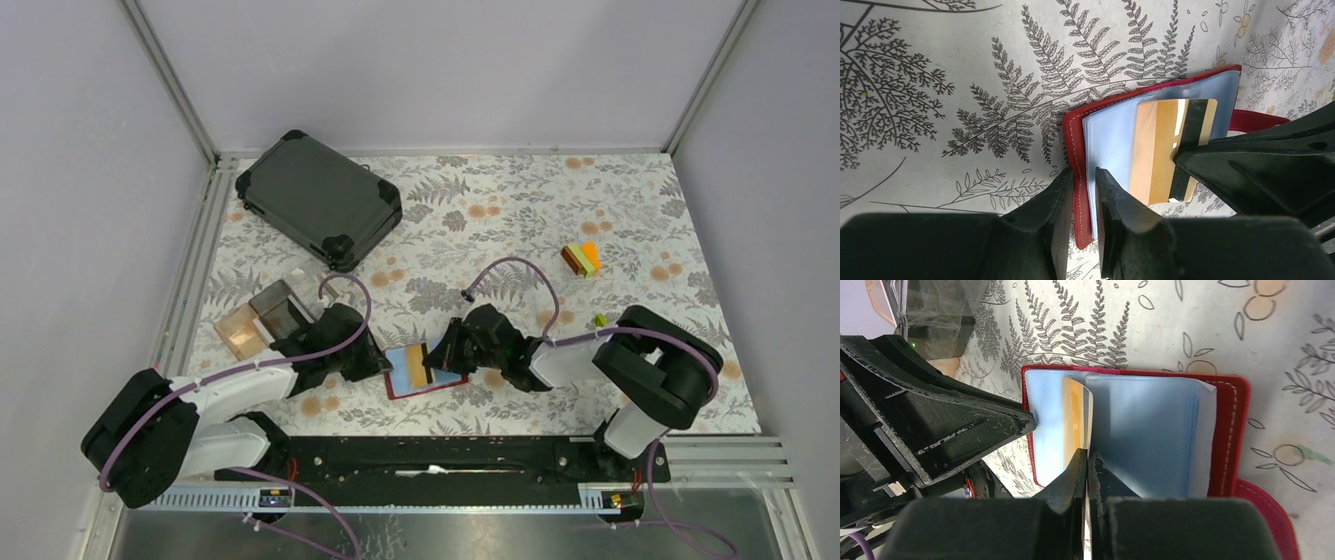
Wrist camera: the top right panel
Q: lateral offset of the red cover near 1073,146 from the end effector's fingertips.
0.6 cm to the left
Determine if the blue sleeve near 1108,146 is positioned left of the end effector. Yes or no?
no
How far past the fingertips, in the pointing direction, is the blue sleeve near 1108,146?
1.3 cm
What is the distance between the camera and the red cover near 1073,146?
13.7 cm
